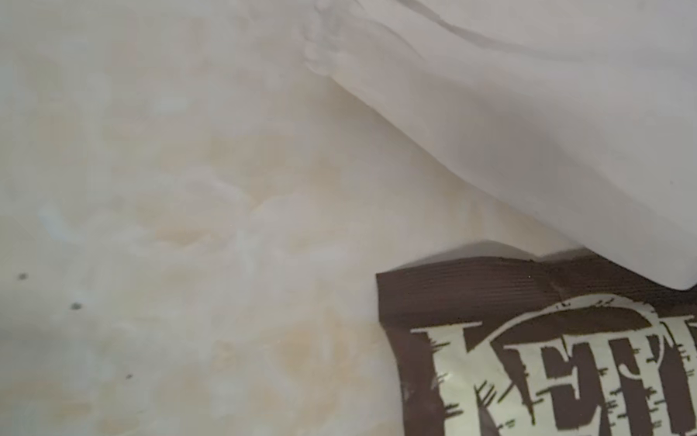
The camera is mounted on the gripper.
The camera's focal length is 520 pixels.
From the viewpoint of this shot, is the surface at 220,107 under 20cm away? no
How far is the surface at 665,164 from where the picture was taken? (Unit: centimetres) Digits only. 17.0
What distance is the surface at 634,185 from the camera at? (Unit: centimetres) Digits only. 17.4
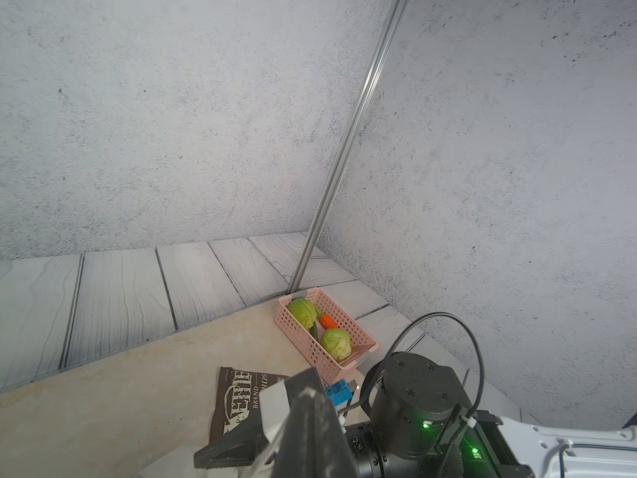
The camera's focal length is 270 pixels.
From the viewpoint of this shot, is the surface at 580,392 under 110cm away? yes
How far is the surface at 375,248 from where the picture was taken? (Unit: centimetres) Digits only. 87.1
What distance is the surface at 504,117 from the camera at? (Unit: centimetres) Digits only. 64.9
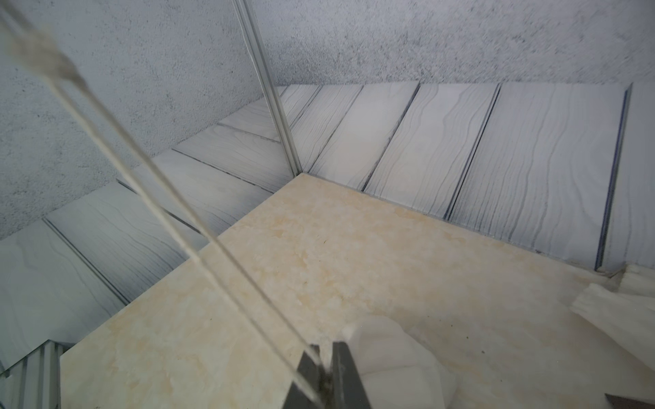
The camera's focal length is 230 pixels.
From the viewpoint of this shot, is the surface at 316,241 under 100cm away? yes
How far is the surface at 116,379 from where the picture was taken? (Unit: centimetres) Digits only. 38.8
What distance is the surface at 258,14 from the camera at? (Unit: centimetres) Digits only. 53.7
